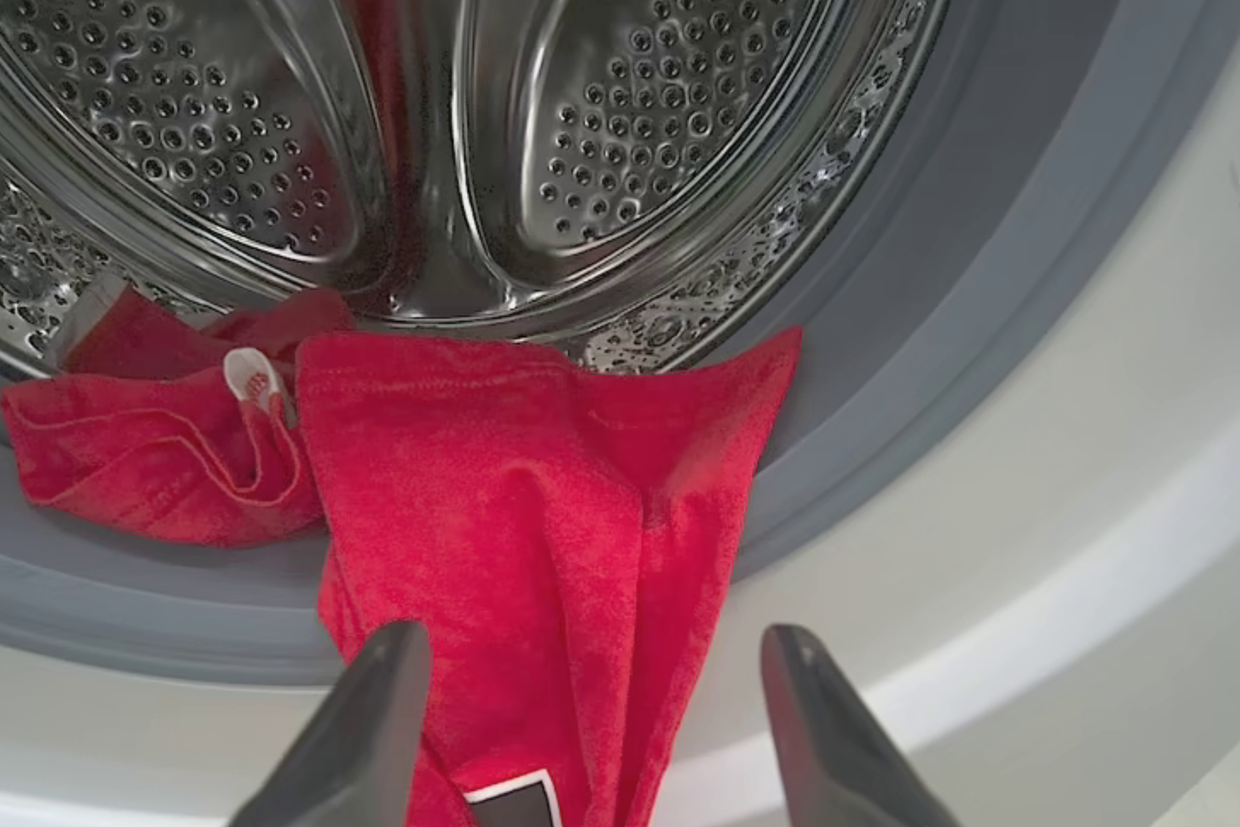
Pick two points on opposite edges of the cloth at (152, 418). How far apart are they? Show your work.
Actual size ≈ 6.7 cm
Edge pixels: (4, 418), (292, 418)
Size in the image = 292 − 4 = 288 px
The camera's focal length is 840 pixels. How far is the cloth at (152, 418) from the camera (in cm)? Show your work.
Distance = focal length × actual size ÷ size in the image = 840 × 6.7 ÷ 288 = 19.5 cm
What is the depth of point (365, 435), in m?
0.187
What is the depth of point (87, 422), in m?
0.196
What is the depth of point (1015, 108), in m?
0.141
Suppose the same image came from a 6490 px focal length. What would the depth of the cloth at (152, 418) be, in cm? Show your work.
Distance = focal length × actual size ÷ size in the image = 6490 × 6.7 ÷ 288 = 151.0 cm
